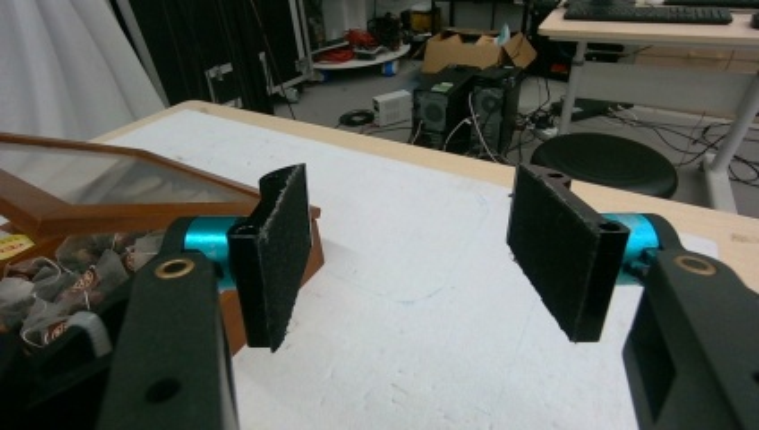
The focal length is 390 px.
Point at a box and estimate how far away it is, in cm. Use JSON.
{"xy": [464, 47], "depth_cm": 244.5}
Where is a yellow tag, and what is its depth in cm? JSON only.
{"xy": [15, 244], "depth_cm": 32.7}
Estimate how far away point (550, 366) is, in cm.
26.3
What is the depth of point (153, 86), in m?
1.762
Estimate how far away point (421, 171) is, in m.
0.479
